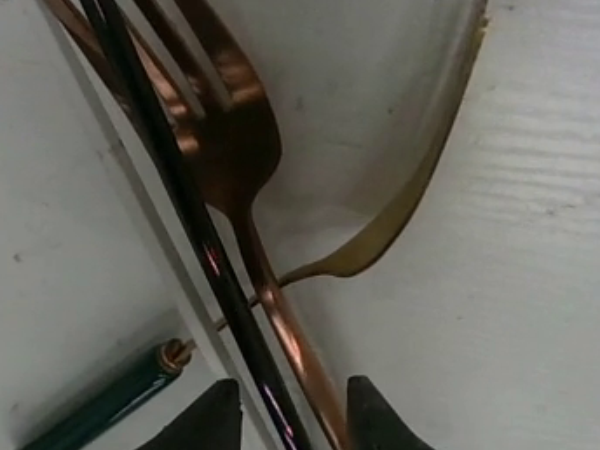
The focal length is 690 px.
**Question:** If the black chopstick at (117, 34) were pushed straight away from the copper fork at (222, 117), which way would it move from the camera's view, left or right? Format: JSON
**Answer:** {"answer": "left"}

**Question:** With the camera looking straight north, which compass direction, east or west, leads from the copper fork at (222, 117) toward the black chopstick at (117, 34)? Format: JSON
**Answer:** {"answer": "west"}

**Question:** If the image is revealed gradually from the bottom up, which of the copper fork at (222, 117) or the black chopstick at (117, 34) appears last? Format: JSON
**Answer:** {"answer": "the black chopstick"}

